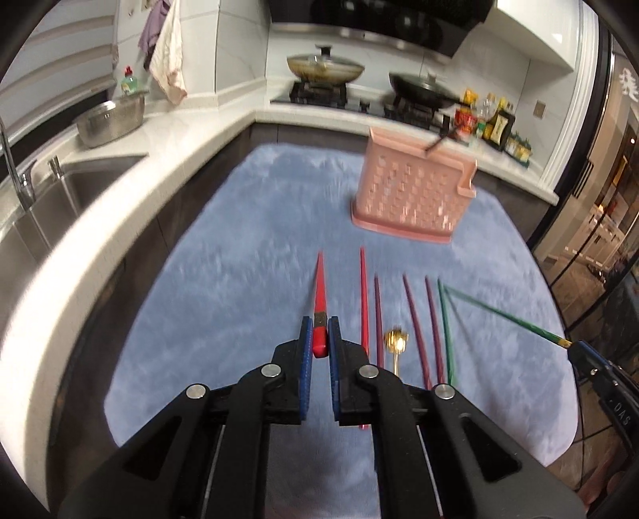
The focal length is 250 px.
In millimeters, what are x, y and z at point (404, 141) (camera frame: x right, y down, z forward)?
(131, -182, 333)

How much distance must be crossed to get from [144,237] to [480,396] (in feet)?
1.71

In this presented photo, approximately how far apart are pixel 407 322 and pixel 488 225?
372 mm

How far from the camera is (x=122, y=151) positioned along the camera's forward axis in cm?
40.0

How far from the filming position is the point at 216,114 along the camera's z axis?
0.59 m

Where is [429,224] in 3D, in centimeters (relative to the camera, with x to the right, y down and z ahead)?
(17.8, -5.7, 37.1)

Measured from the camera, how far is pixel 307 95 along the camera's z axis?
81.2 centimetres

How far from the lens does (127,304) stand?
0.28 meters

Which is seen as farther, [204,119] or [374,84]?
[374,84]

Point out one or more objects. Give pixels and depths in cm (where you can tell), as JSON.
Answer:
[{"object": "gold spoon", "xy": [396, 343], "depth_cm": 25.1}, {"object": "pink perforated holder", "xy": [415, 196], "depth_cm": 33.5}, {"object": "steel bowl", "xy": [110, 122]}, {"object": "sink", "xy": [52, 200]}, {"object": "red chopstick", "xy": [320, 296]}]

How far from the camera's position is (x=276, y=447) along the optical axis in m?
0.17

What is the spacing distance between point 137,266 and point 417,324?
408mm

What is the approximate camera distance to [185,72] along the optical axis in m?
0.54

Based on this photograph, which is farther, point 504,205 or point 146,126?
point 504,205

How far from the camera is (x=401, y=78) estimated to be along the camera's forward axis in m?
0.74

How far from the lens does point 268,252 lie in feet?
1.08

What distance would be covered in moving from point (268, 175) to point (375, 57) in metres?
1.02
